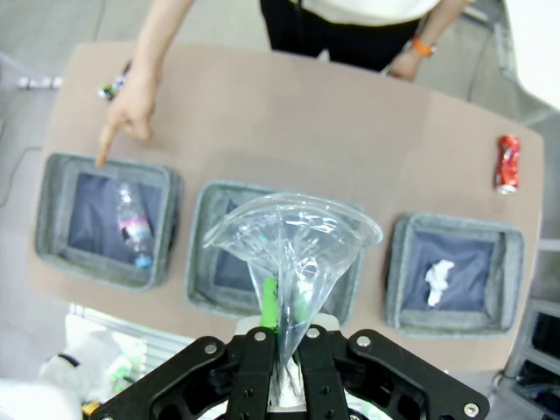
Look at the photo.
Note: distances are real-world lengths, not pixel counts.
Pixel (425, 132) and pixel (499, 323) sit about 0.432 m from each other.
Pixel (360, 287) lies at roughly 0.594 m from the camera.
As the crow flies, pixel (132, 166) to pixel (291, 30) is 0.512 m.
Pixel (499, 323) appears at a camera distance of 0.531 m.
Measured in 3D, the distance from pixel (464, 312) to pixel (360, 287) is 0.249 m.
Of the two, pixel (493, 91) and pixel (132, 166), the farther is pixel (493, 91).
